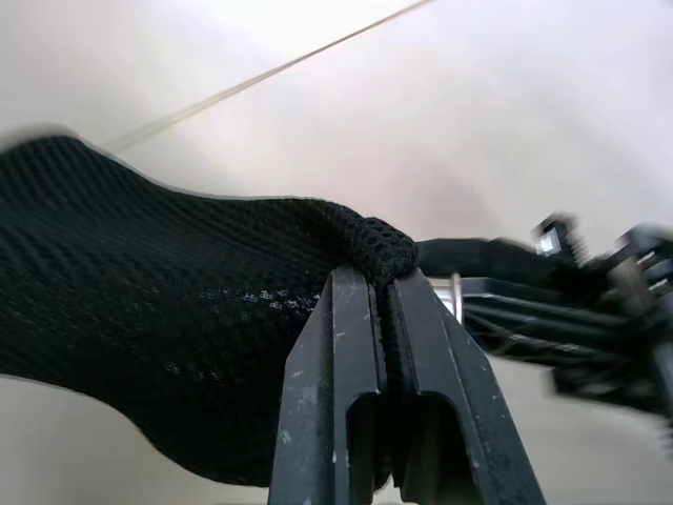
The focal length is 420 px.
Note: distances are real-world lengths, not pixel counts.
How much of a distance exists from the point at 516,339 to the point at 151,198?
0.12 m

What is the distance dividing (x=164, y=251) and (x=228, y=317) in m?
0.04

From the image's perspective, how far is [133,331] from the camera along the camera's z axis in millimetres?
101

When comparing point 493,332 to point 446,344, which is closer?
point 446,344

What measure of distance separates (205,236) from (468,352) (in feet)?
0.30

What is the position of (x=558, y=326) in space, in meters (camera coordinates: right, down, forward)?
(0.053, 0.017, 0.099)

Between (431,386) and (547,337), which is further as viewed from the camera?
(547,337)

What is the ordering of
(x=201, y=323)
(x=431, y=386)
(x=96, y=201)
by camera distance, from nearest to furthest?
(x=431, y=386) → (x=201, y=323) → (x=96, y=201)

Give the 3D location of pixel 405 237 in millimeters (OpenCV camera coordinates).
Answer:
(15, -4, 88)

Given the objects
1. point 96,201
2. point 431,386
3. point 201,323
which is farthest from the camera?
point 96,201

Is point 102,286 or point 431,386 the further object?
point 102,286

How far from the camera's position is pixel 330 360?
0.203ft

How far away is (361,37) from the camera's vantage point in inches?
10.48

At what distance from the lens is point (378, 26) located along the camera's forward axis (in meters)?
0.28

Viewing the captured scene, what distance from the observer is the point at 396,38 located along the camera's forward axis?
0.27 metres

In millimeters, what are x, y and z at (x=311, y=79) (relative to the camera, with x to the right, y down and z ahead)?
(-15, -103, 243)

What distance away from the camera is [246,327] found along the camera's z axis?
9.4 cm

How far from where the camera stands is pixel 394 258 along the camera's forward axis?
3.14 inches

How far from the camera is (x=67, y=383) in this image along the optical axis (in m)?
0.11

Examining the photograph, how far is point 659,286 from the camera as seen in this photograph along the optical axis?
0.10 meters

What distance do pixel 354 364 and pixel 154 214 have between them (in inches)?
4.17

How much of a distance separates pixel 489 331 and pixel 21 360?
12.0cm

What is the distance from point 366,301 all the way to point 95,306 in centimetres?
7.3
